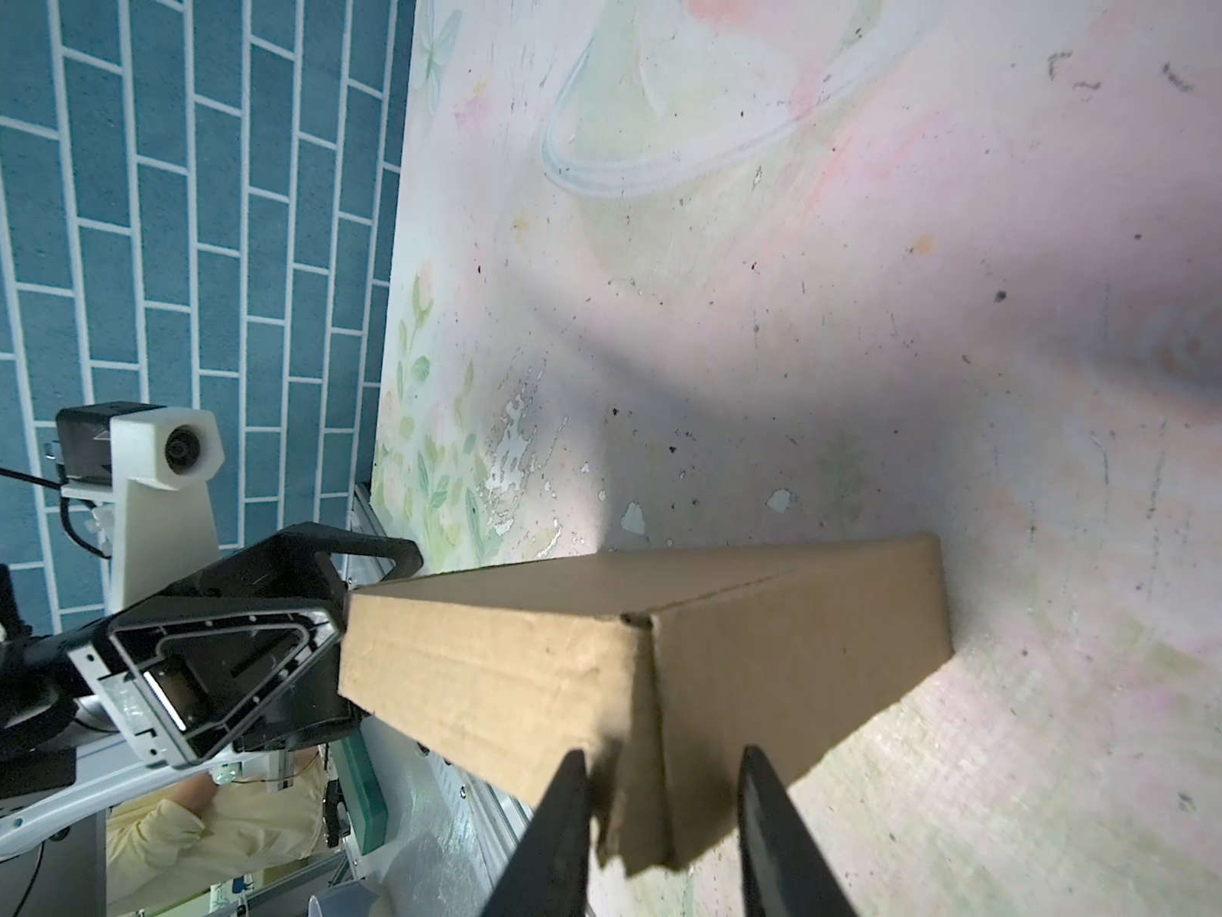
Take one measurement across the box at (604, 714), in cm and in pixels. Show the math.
Physical size ≈ 15.1 cm
Endpoints: (406, 733), (916, 685)
Size in pixels = √((916 − 406)² + (733 − 685)²) = 512 px
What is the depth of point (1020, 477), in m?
0.17
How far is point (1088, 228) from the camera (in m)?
0.15
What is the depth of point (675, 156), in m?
0.27
